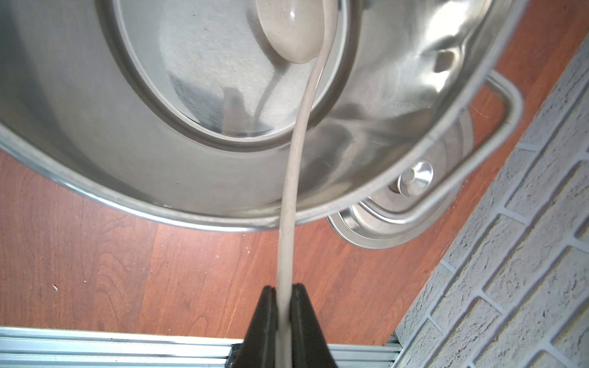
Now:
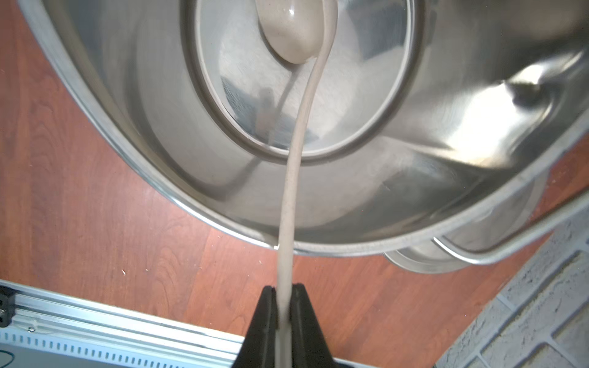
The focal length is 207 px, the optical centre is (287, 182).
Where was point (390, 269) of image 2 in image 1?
[348, 248]
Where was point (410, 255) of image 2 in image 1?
[364, 233]
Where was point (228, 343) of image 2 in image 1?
[191, 347]
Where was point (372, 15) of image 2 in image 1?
out of view
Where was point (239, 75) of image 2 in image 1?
[172, 55]
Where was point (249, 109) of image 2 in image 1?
[187, 93]
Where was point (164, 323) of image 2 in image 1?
[114, 337]
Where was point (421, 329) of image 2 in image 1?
[380, 301]
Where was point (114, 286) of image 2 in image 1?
[44, 305]
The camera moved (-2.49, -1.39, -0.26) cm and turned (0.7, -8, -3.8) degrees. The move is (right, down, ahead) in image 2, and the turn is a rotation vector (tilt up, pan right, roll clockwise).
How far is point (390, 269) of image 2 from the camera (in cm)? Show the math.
Match in image 1: (348, 248)
Lens distortion: small
Corrected for the turn = (348, 248) rotated by (-0.7, 8, 3.8) degrees = (376, 259)
Disparity in x = 376 - 390 = -14 px
Pixels from centre = 376 - 287 = 89 px
Depth = (focal length * move right - pixels from centre * move ahead) / disparity = (207 * (-2.49) - 89 * (-0.26)) / (-14) = (-515.43 - (-23.14)) / (-14) = -492.29 / (-14) = 35.2 cm
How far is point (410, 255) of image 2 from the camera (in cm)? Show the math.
Match in image 1: (364, 233)
Lens distortion: small
Corrected for the turn = (364, 233) rotated by (-0.7, 8, 3.8) degrees = (395, 245)
Disparity in x = 395 - 410 = -15 px
Pixels from centre = 395 - 287 = 108 px
Depth = (focal length * move right - pixels from centre * move ahead) / disparity = (207 * (-2.49) - 108 * (-0.26)) / (-15) = (-515.43 - (-28.08)) / (-15) = -487.35 / (-15) = 32.5 cm
